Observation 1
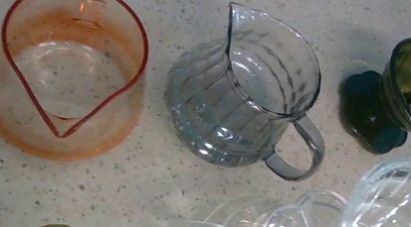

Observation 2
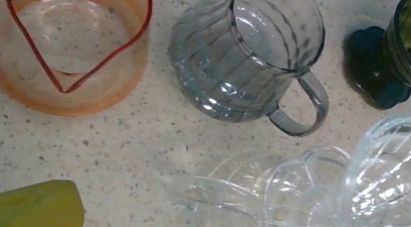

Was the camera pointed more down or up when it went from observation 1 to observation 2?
Down.

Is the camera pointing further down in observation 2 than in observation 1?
Yes.

